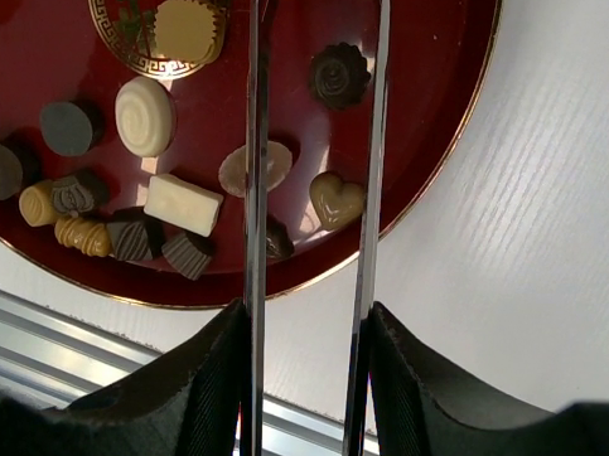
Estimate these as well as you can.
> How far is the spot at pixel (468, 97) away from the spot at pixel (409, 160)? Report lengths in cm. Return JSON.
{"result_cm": 4.3}
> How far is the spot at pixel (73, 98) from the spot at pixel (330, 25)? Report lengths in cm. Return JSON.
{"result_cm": 13.7}
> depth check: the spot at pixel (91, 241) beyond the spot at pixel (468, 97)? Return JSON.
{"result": true}
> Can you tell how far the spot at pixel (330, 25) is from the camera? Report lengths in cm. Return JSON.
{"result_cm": 22.5}
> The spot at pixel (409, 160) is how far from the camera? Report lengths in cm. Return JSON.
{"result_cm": 23.7}
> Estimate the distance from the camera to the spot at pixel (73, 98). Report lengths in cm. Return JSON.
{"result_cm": 25.8}
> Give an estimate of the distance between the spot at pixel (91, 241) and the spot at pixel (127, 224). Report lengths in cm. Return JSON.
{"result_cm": 2.5}
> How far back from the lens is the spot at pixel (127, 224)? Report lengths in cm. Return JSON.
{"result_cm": 26.0}
